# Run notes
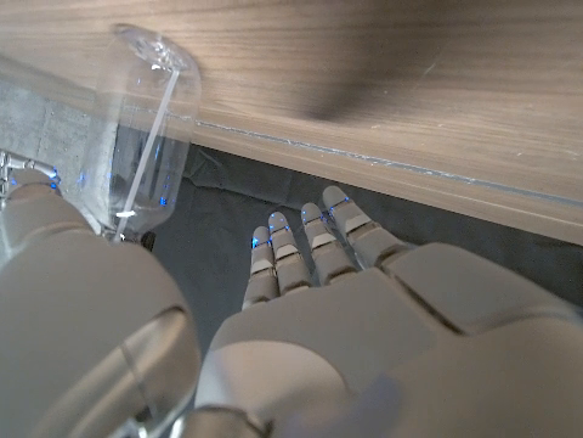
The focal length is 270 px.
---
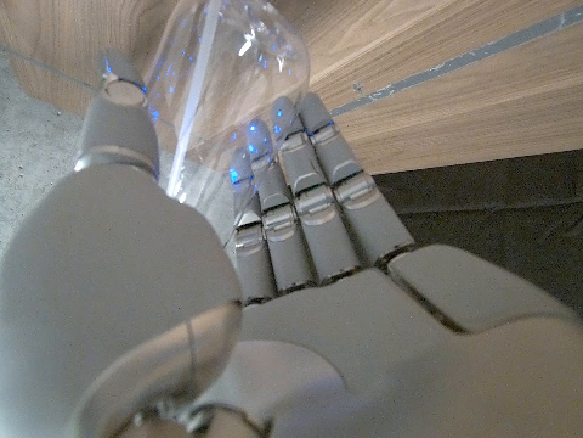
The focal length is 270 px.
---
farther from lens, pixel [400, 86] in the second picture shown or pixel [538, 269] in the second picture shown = Pixel [538, 269] in the second picture shown.
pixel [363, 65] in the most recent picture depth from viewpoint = 35.0 centimeters.
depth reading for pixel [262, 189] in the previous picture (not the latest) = 65.3 centimeters.
